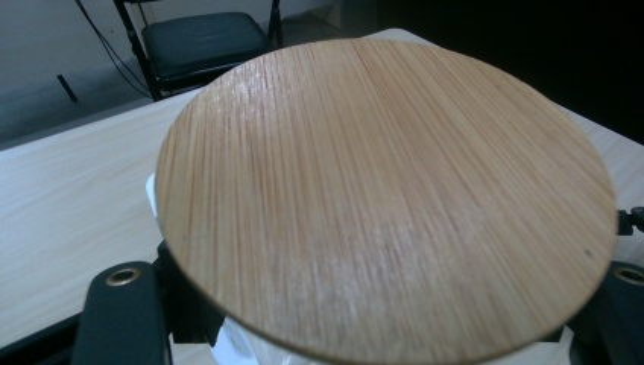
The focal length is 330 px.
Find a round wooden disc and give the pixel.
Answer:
[386, 198]

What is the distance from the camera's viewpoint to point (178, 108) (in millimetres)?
449

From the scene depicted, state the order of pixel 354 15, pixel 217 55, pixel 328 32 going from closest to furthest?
pixel 217 55
pixel 354 15
pixel 328 32

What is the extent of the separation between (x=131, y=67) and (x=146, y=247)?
141.7cm

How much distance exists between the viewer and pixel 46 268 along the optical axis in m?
0.28

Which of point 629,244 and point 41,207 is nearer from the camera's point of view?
point 629,244

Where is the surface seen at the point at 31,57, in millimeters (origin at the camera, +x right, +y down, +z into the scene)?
(-1081, -466, 1220)

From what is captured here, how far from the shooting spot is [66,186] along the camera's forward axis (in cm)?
34.8

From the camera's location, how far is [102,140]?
39.9 cm

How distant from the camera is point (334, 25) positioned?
2062 mm

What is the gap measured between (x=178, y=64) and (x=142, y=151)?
0.71 meters

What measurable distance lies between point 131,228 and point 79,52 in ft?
4.47

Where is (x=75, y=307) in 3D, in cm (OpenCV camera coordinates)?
(-19.5, 10.0, 25.9)

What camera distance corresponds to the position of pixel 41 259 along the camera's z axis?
0.944ft

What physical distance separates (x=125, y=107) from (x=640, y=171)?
177.6cm

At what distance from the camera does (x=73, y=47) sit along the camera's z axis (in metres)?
1.27

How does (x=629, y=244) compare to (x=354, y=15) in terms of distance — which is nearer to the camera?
(x=629, y=244)

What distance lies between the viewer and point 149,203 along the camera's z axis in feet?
1.09
